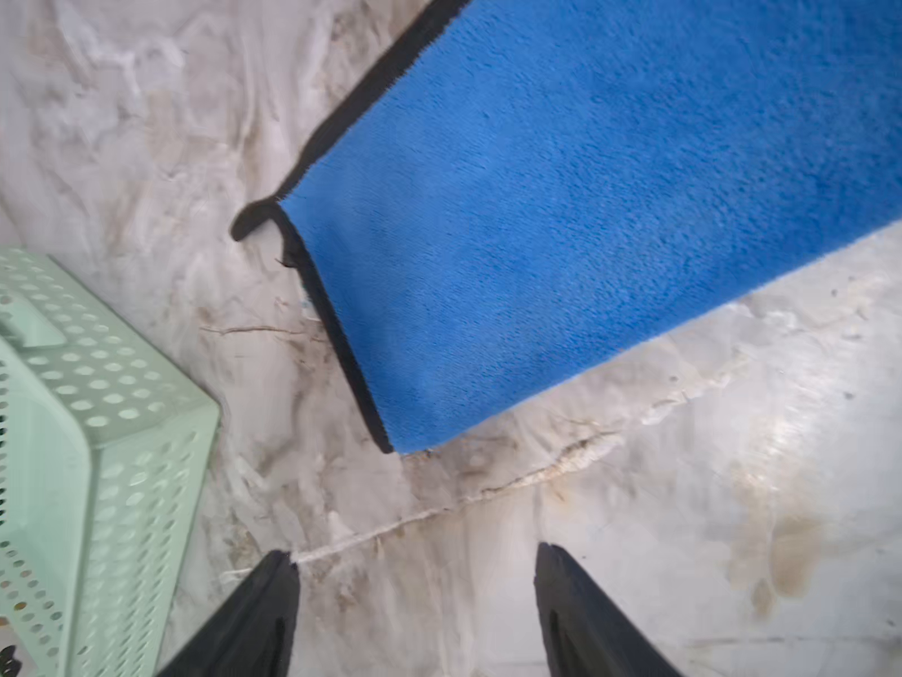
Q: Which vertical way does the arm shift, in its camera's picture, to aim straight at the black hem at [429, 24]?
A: Up
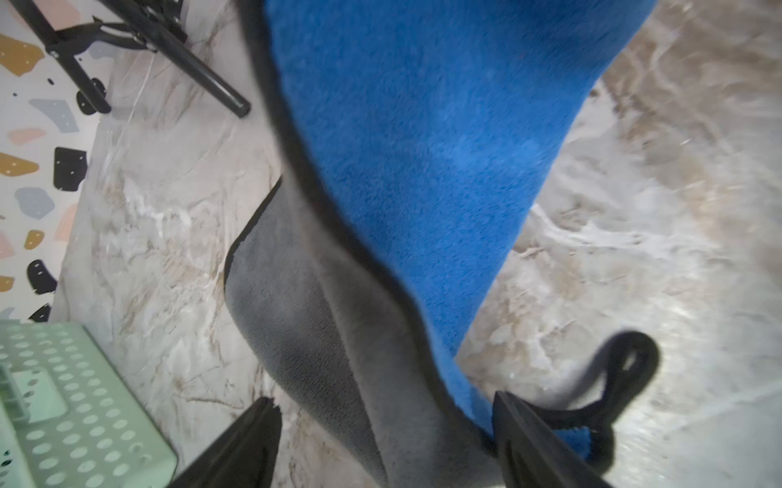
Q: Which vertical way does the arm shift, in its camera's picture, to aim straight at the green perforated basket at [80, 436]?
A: Down
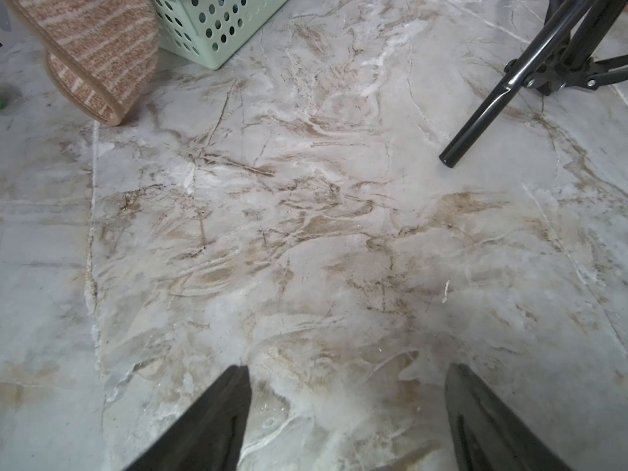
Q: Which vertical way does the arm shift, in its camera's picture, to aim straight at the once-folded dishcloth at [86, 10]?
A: Up
